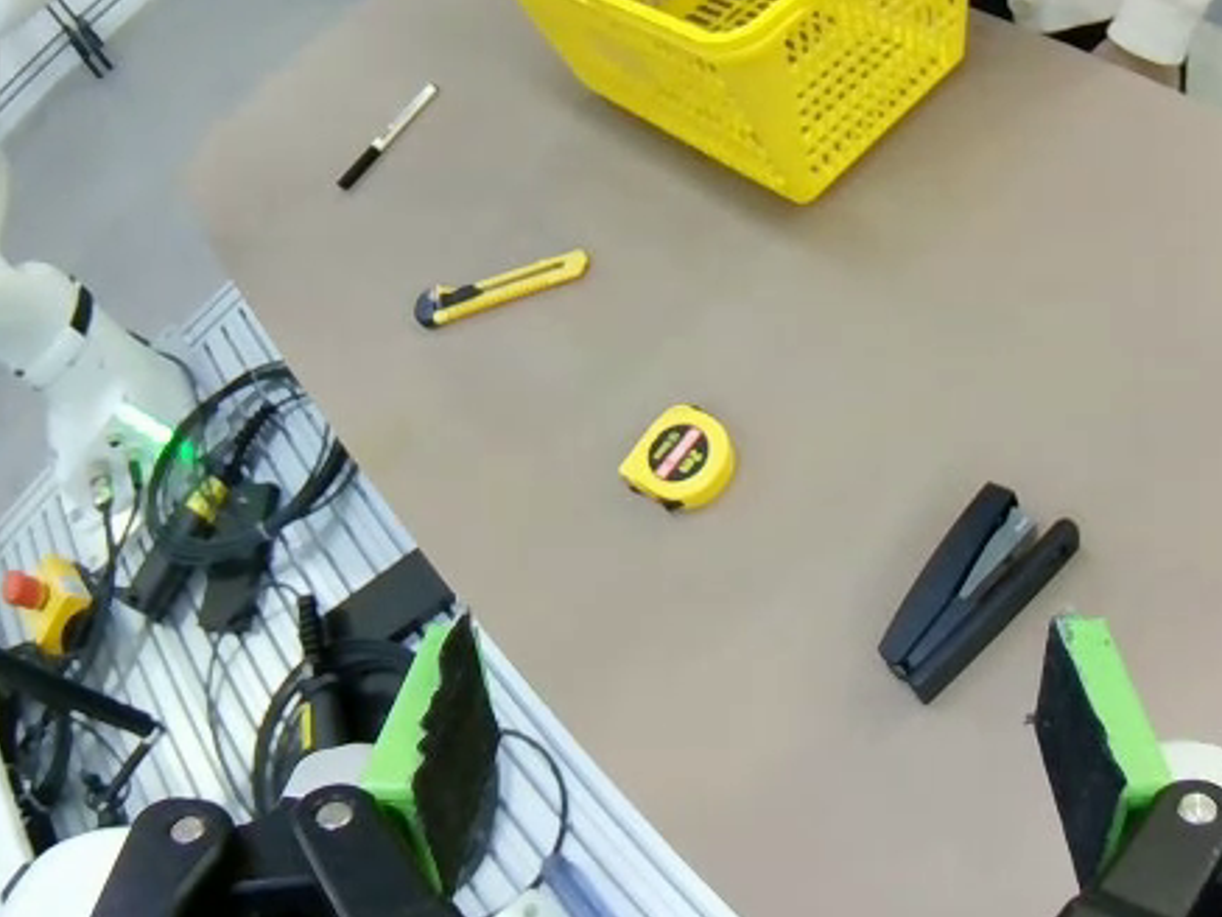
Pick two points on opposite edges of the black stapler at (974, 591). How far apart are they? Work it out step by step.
Physical span ≈ 5.3 cm
Edges: (931, 554), (1007, 620)
Span in pixels = √((1007 - 931)² + (620 - 554)²) = 101 px
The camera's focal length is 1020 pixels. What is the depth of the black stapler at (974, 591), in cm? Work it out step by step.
Depth = focal length · physical span / span in pixels = 1020 · 5.3 / 101 = 53.5 cm
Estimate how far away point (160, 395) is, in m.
0.964
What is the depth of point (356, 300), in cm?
80.3
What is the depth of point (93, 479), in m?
0.891
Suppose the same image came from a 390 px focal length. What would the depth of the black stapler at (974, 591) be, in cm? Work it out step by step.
Depth = focal length · physical span / span in pixels = 390 · 5.3 / 101 = 20.5 cm
